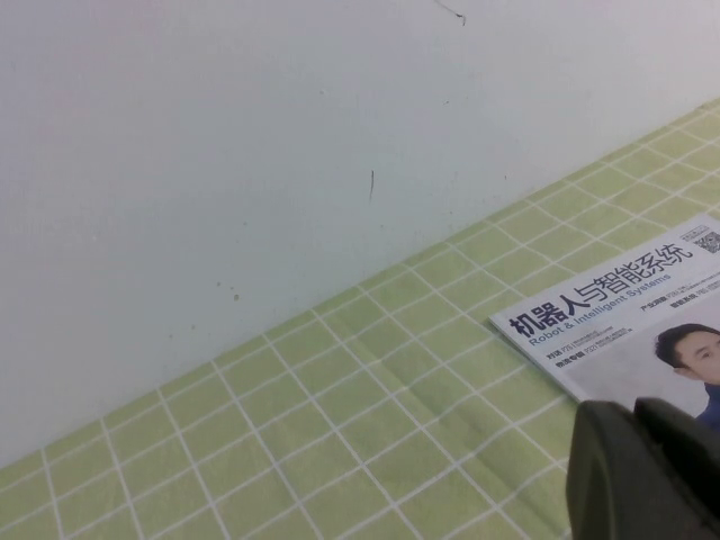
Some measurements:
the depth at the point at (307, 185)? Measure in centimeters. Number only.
58.0
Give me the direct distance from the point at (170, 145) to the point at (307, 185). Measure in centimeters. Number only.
12.2
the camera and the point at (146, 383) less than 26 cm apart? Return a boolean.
false
